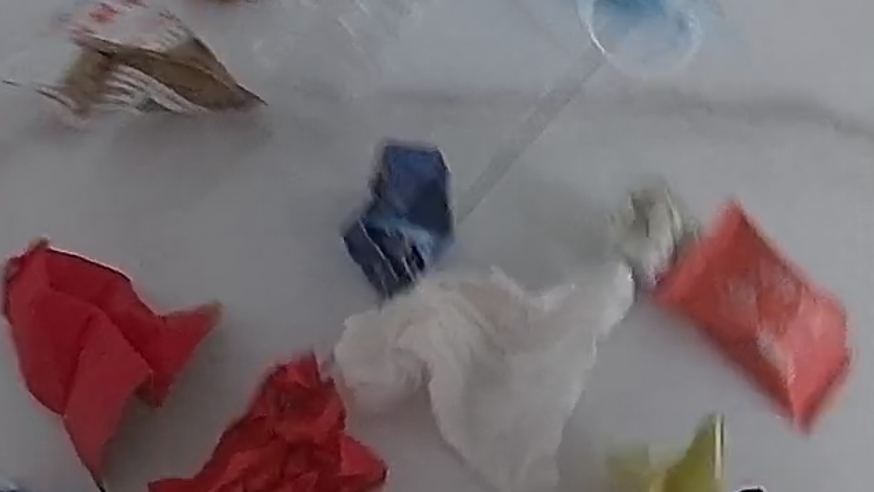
Query: Is it wrong to say the blue wrapper seen at <400, 215> isn't to the right of the orange packet seen at <756, 322>?
Result: no
Query: If you widened the canvas to add room next to the blue wrapper seen at <400, 215> on the side away from the orange packet seen at <756, 322>, which edge would you extend, right or left?
Result: left
